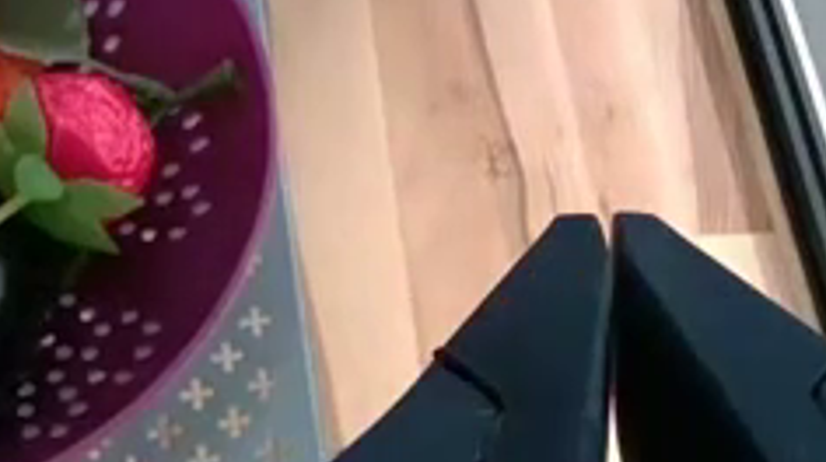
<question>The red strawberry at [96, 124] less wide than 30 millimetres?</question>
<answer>yes</answer>
